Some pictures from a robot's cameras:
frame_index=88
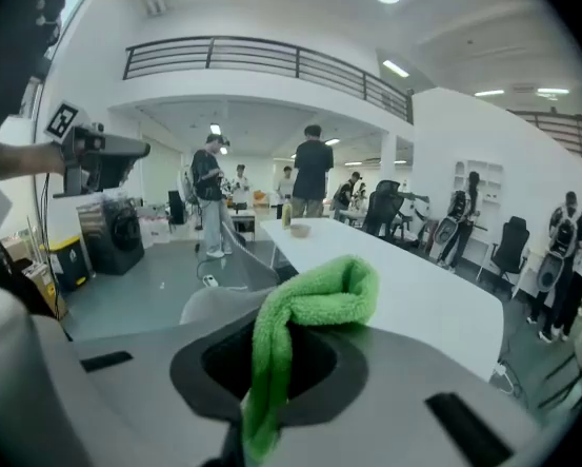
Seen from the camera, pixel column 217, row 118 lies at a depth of two hundred eighty-six centimetres.
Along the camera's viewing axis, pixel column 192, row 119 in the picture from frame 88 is two hundred seventy-two centimetres out.
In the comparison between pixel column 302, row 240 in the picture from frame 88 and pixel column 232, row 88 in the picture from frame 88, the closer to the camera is pixel column 302, row 240 in the picture from frame 88.
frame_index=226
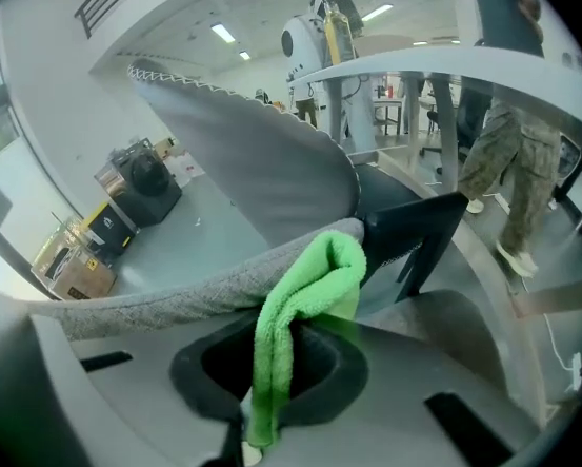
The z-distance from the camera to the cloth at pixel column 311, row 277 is nine centimetres.
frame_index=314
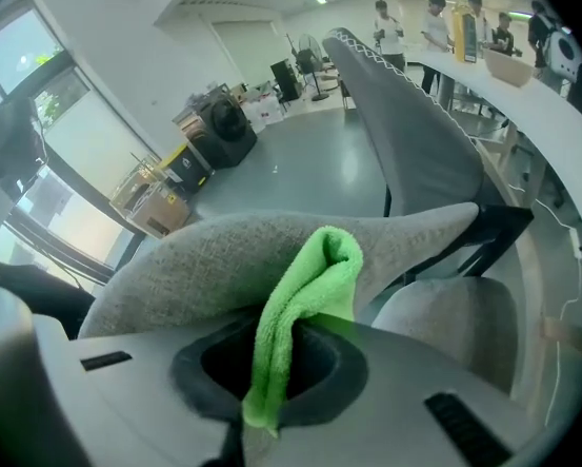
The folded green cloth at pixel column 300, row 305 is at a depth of nine centimetres.
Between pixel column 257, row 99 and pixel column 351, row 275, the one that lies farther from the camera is pixel column 257, row 99.
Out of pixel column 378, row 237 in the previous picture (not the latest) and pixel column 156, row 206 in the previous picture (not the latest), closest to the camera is pixel column 378, row 237 in the previous picture (not the latest).
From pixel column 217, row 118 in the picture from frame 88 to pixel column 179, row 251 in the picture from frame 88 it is three hundred two centimetres.
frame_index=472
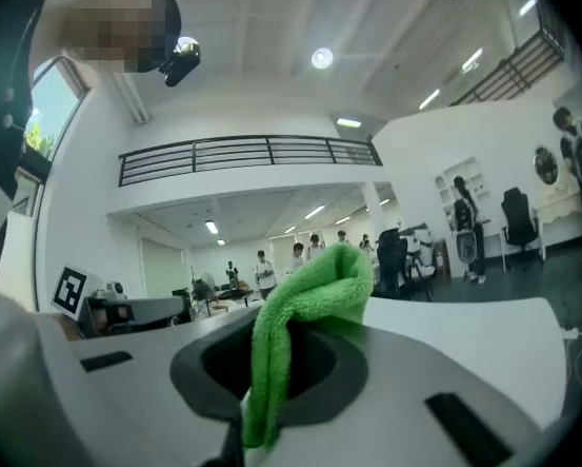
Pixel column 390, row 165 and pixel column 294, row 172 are two hundred forty-seven centimetres apart.
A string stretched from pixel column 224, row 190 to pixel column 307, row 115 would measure three hundred two centimetres.
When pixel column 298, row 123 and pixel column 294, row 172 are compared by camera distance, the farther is pixel column 298, row 123.
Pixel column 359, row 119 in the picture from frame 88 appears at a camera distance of two hundred thirty-eight centimetres.
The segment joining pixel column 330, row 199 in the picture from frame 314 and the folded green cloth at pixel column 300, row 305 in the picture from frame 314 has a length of one hundred four centimetres.
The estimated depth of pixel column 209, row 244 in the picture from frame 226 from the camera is one hundred seven centimetres.
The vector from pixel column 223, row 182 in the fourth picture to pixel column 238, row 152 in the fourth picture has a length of eighty-three centimetres.
